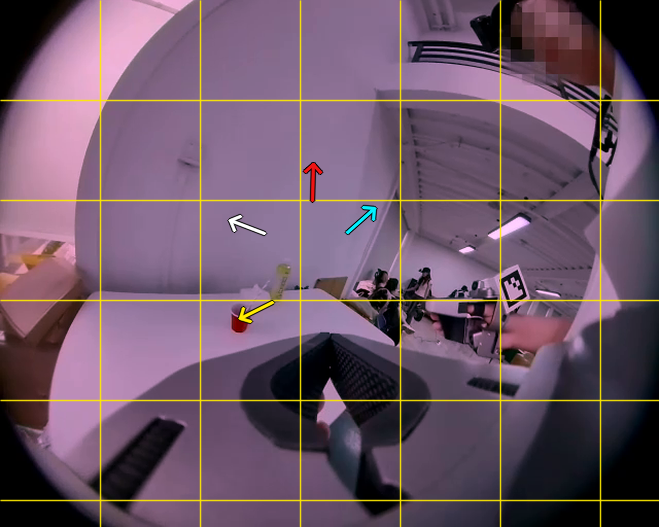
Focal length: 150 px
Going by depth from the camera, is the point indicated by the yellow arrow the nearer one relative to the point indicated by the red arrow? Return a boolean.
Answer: true
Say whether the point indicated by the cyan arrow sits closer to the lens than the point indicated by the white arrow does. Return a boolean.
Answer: false
